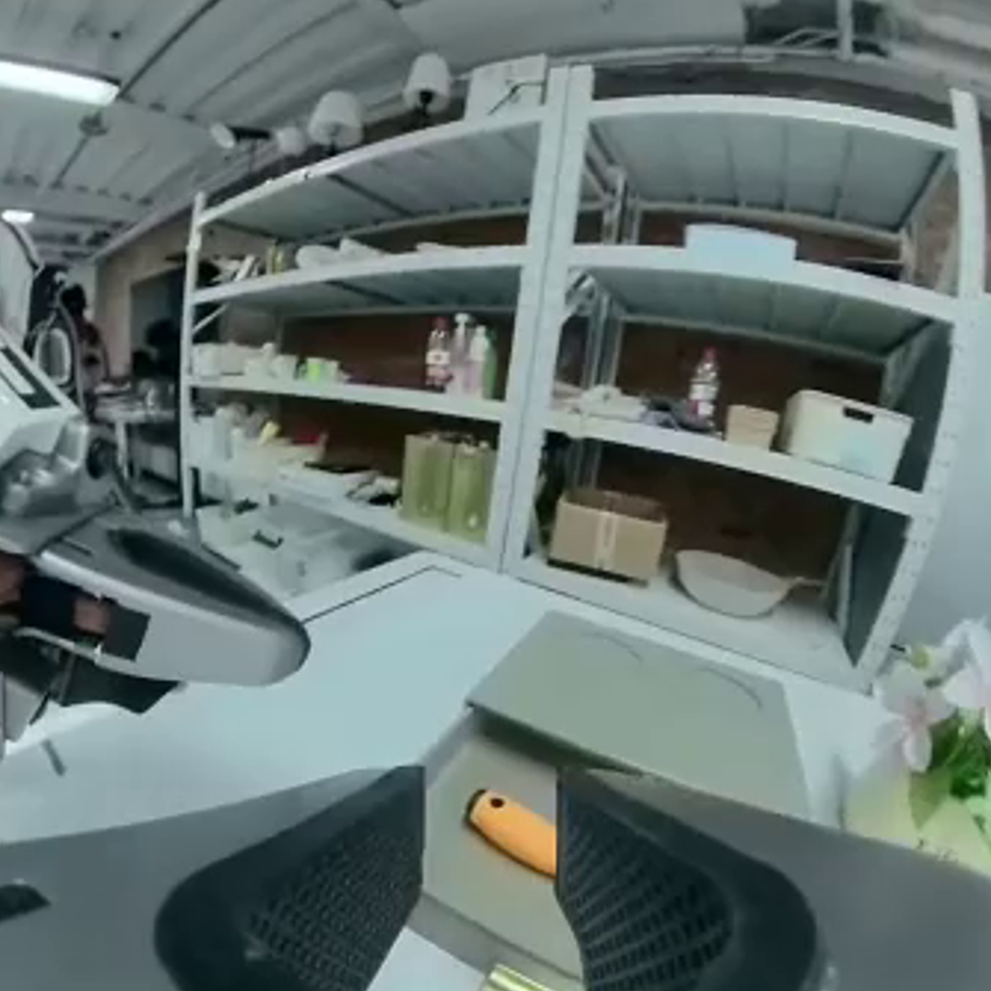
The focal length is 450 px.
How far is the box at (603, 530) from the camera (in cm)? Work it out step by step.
Actual size ≈ 27.8 cm
Endpoints: (558, 520), (664, 545)
Size in pixels = √((664 − 558)² + (545 − 520)²) = 109 px
Depth = focal length × actual size / size in pixels = 450 × 27.8 / 109 = 114.8 cm
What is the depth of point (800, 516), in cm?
136.0
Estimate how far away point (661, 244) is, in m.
1.368
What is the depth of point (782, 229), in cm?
116.1
